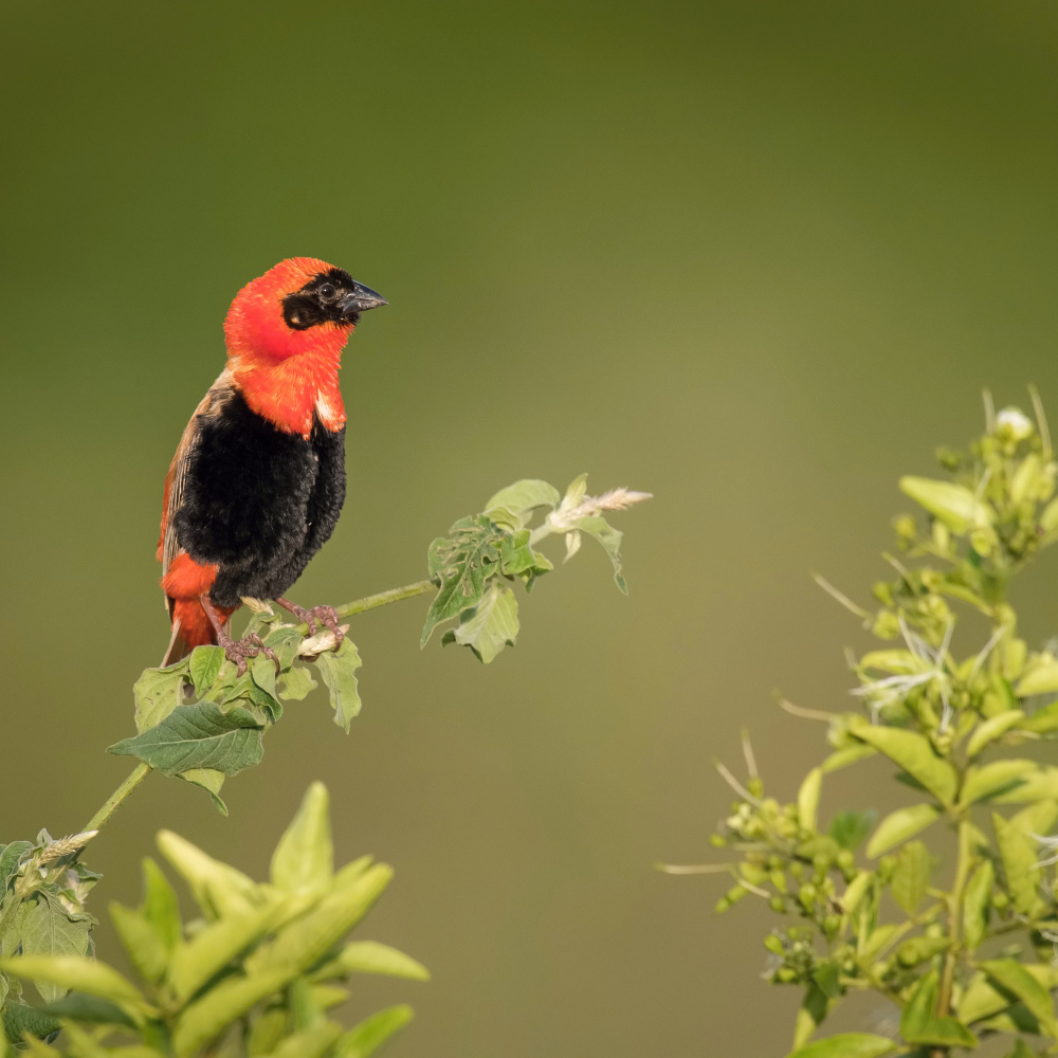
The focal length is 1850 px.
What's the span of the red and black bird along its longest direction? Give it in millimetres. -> 127
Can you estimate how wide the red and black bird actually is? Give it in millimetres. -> 51
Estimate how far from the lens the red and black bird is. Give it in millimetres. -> 556
